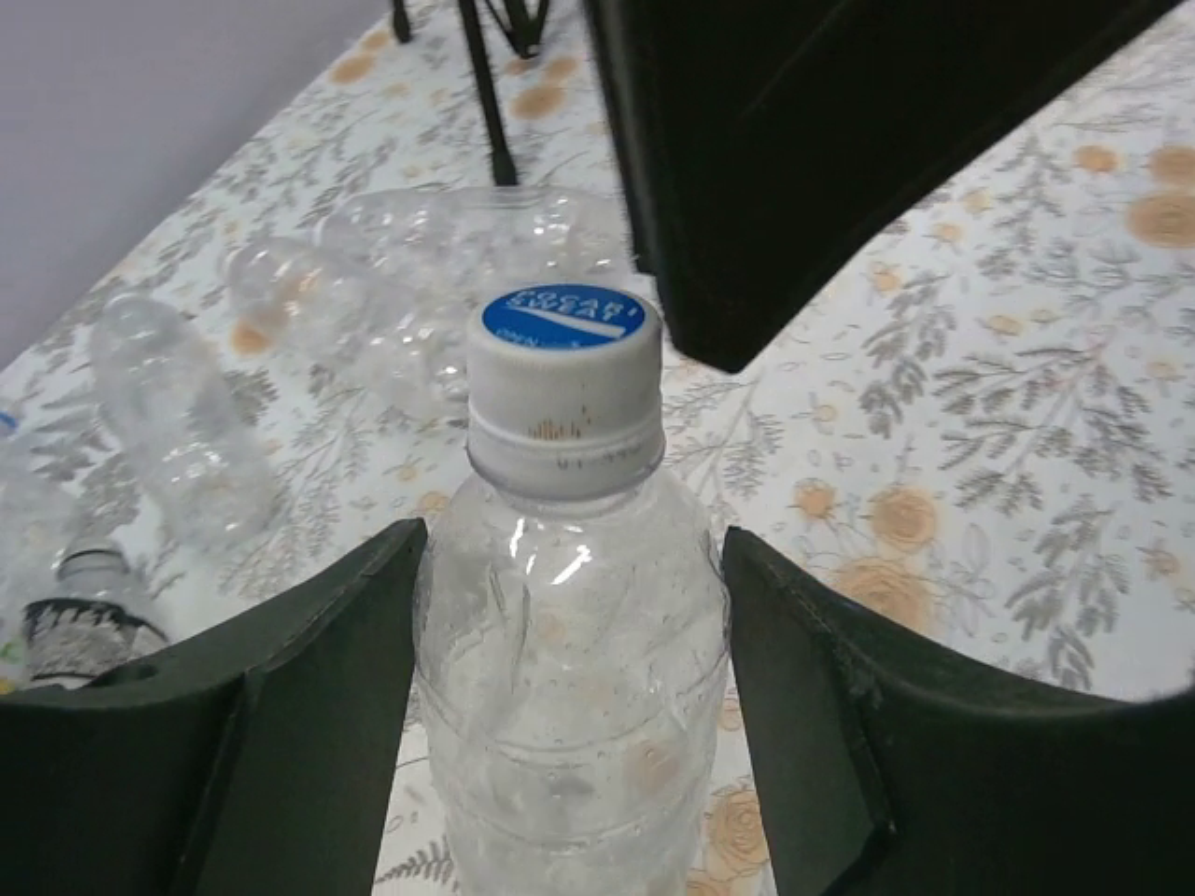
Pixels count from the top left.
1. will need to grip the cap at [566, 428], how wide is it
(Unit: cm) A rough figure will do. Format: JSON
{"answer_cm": 3}
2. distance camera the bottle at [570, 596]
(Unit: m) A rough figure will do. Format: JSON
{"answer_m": 0.11}
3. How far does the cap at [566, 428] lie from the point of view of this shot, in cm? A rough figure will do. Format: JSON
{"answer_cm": 10}
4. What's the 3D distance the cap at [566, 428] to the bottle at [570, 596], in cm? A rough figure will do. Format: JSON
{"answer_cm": 3}
